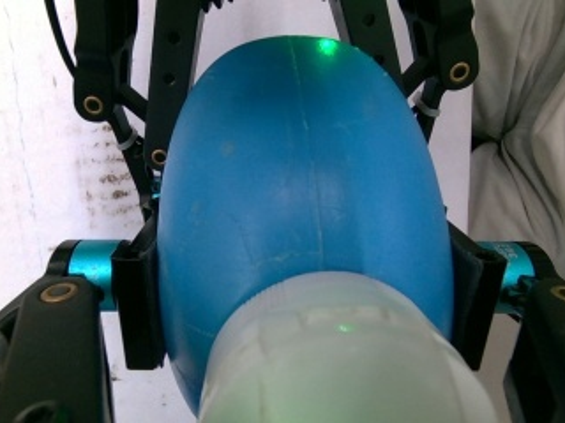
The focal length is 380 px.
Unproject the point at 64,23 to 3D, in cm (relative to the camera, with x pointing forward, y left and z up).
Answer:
(23.5, 14.0, 12.1)

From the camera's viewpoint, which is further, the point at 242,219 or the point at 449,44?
the point at 449,44

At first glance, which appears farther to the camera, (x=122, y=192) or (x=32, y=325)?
(x=122, y=192)

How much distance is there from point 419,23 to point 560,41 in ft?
1.141

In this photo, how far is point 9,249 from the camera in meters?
0.252

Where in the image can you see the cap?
[341,362]

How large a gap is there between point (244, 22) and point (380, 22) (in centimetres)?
16.6

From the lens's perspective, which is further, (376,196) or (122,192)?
(122,192)

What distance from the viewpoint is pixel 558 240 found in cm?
38.5

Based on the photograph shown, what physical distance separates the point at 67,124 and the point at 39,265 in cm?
10.0

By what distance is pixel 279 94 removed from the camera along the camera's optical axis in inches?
2.44

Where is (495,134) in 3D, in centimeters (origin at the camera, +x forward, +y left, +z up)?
(44.4, -23.7, 8.6)

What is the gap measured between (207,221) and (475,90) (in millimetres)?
416

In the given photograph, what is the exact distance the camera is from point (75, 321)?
62 millimetres

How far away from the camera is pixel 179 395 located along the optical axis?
27.8 centimetres

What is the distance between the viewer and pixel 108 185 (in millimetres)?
251

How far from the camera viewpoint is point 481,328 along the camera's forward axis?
0.265 ft

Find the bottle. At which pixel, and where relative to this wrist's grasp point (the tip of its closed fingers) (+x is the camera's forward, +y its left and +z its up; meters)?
(304, 177), offset (-0.054, -0.002, 0.013)

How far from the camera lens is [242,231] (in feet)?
0.195
